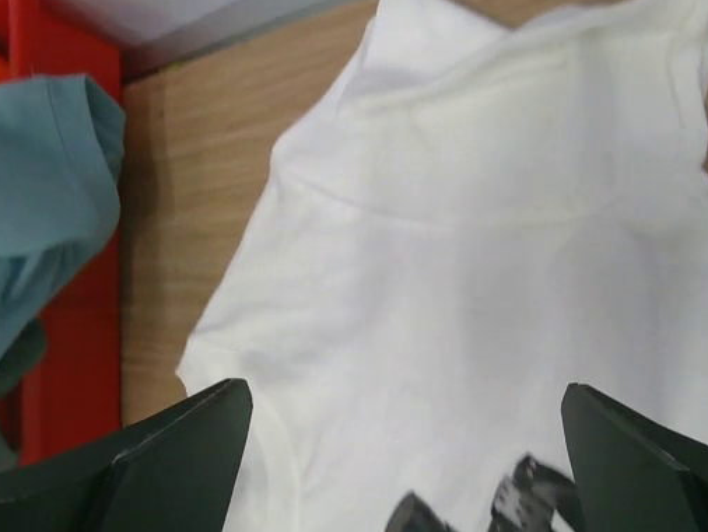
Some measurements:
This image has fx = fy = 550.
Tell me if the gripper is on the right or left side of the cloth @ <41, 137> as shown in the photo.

Right

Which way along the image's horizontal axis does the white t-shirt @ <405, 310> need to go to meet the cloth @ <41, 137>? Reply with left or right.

Left

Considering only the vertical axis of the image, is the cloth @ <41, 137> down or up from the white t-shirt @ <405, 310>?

Up

